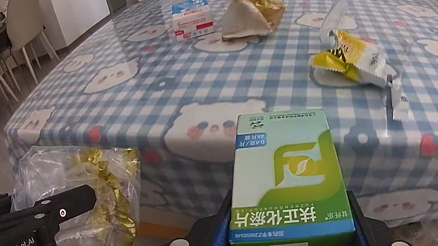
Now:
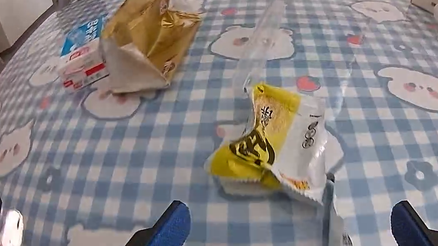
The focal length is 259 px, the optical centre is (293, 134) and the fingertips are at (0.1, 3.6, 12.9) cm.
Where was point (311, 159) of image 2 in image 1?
[376, 68]
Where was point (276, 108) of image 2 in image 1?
[350, 46]
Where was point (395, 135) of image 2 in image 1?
[431, 70]
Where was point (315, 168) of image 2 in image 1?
[379, 72]
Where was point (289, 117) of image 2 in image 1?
[359, 52]
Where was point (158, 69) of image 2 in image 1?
[266, 22]
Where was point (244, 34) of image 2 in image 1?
[320, 16]
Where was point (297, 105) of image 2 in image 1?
[364, 47]
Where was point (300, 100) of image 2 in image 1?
[366, 44]
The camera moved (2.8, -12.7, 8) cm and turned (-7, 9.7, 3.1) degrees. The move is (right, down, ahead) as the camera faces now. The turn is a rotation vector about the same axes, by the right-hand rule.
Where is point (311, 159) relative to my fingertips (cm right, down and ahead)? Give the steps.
Same point in image 1: (376, 68)
Lens distortion: small
Corrected for the turn = (376, 68) rotated by (7, -9.7, -3.1) degrees = (328, 33)
Disparity in y = 33 − 159 = -126 px
Pixels from centre = 33 − 134 = -101 px
Depth = (focal length × move down − pixels from centre × move ahead) / disparity = (259 × (-12.7) − (-101) × 8) / (-126) = (-3289.3 − (-808)) / (-126) = -2481.3 / (-126) = 19.7 cm
Right of the camera = (x − centre x) × depth / focal length = (311 − 293) × 19.7 / 259 = 1.4 cm
Down from the camera = (y − centre y) × depth / focal length = (159 − 134) × 19.7 / 259 = 1.9 cm
Offset = (right, down, depth) − fingertips = (1.4, 1.9, 19.7) − (0.1, 3.6, 12.9) = (1.3, -1.7, 6.8) cm
Is that point where the fingertips would close? no
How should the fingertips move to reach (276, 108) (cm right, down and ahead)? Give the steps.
Same point in image 1: (350, 46)
Lens distortion: too large to triangulate
Depth ≈ 20.8 cm
Right of the camera = (x − centre x) × depth / focal length = (276 − 293) × 20.8 / 259 = -1.4 cm
Down from the camera = (y − centre y) × depth / focal length = (108 − 134) × 20.8 / 259 = -2.1 cm
Offset = (right, down, depth) − fingertips = (-1.4, -2.1, 20.8) − (0.1, 3.6, 12.9) = (-1.5, -5.7, 7.9) cm
Is that point where the fingertips would close? no
